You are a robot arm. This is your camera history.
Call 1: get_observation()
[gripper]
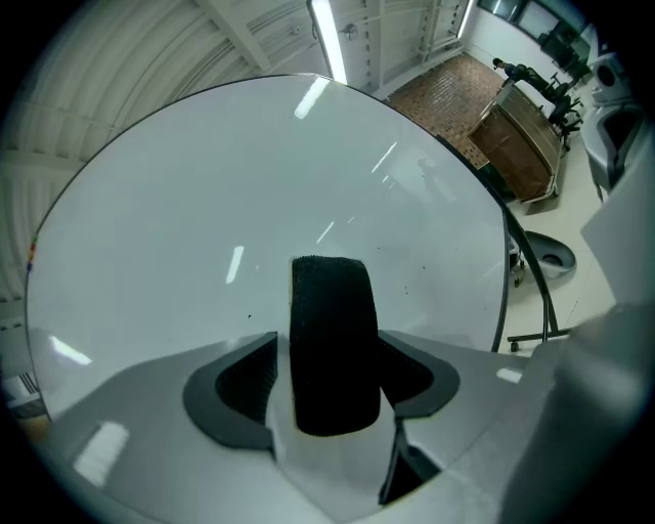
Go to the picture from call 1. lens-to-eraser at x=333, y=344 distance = 9cm
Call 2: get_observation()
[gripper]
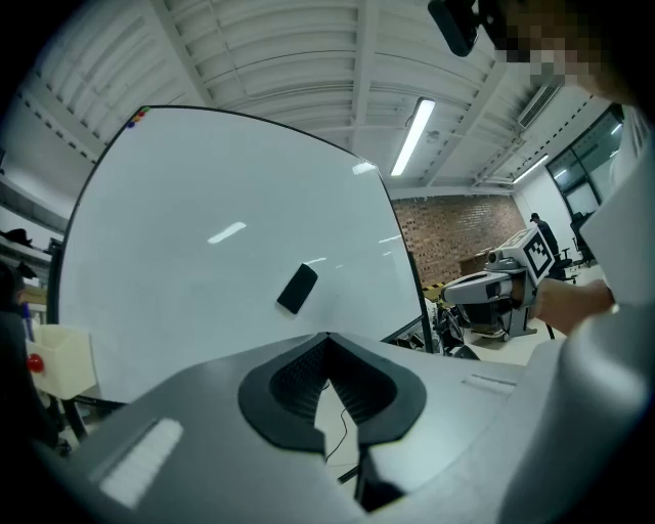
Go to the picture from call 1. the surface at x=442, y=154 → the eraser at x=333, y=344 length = 51cm
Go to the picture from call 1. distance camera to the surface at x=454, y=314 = 14cm
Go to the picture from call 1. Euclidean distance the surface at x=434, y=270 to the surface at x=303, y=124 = 31cm
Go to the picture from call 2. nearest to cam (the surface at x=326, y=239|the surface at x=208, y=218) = the surface at x=208, y=218
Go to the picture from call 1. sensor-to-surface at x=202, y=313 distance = 10cm
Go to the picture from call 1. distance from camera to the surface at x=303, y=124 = 22cm
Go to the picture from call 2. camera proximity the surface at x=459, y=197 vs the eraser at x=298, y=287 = the eraser at x=298, y=287
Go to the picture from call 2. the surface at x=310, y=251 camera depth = 43cm
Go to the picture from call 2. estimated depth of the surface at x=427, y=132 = 154cm
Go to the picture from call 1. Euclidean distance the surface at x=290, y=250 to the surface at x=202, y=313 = 9cm
